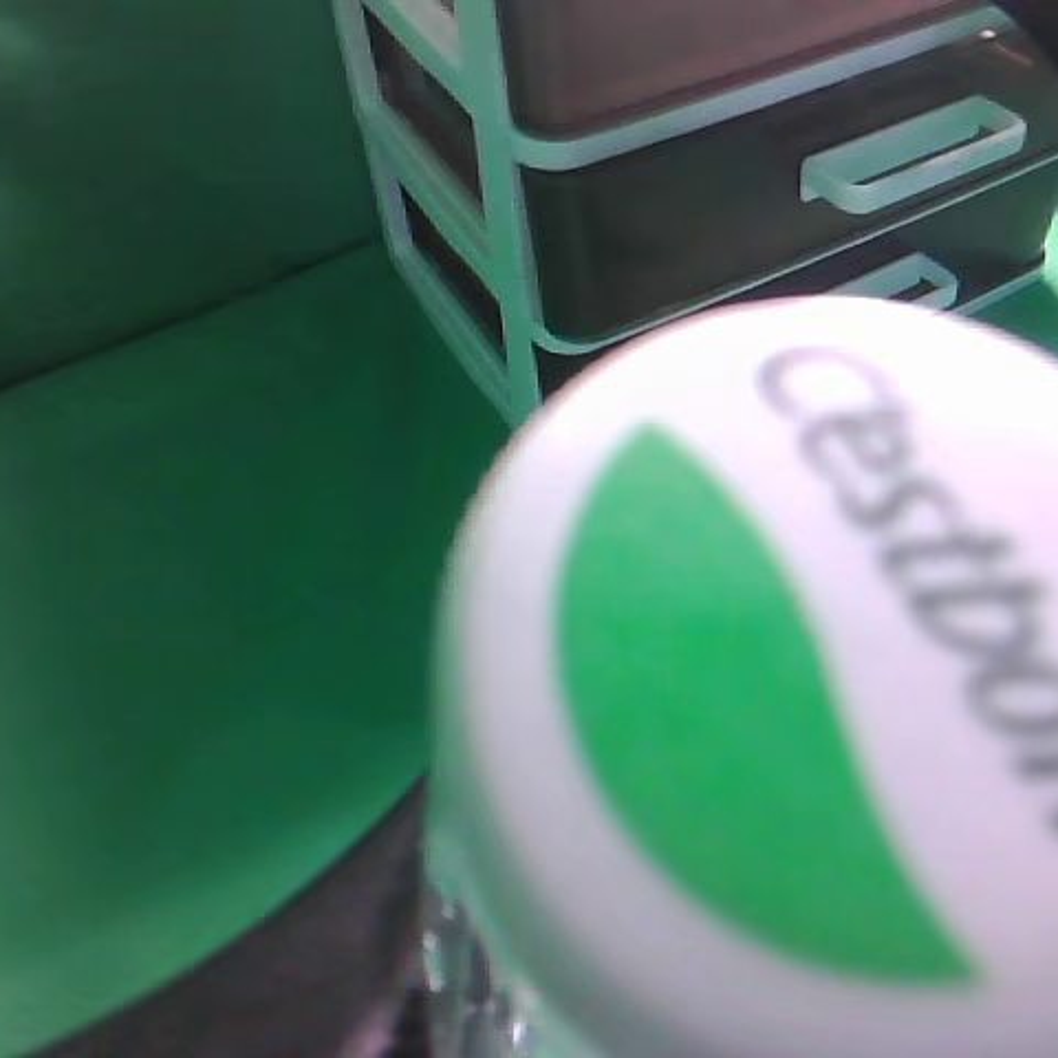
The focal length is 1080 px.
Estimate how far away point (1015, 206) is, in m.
0.60
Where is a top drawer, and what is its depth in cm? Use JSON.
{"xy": [591, 65], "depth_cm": 37.6}
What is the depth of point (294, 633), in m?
0.49
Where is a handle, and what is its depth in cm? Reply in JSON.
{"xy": [924, 153], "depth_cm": 48.7}
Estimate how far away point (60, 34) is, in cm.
49.8
